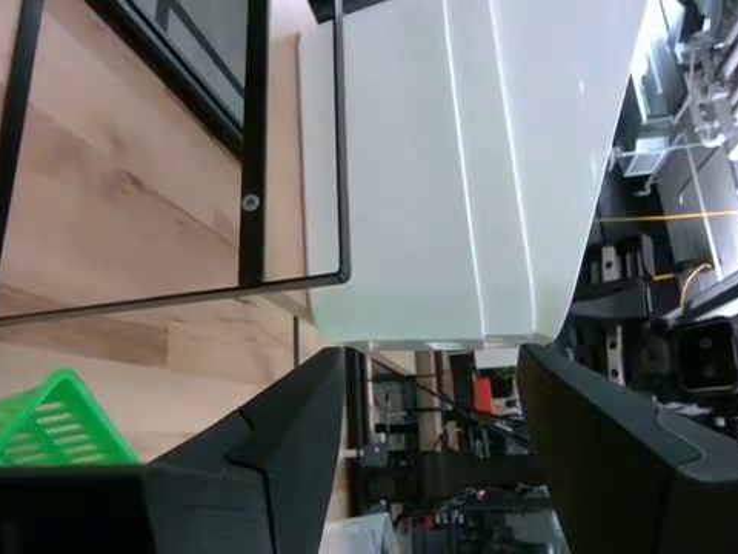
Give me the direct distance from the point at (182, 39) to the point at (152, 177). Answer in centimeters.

~12.3 centimeters

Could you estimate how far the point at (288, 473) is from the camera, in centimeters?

~6.6 centimeters

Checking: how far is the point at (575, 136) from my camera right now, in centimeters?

~21.4 centimeters

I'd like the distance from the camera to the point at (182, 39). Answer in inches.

~16.1 inches

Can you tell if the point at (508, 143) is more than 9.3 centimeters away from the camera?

Yes

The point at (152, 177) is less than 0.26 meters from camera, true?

No

